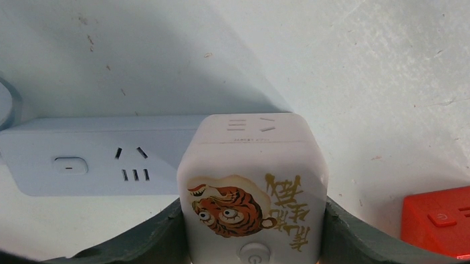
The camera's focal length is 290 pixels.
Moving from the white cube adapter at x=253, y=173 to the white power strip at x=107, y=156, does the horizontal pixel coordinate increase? no
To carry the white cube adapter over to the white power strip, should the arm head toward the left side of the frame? yes
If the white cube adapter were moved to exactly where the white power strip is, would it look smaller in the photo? yes
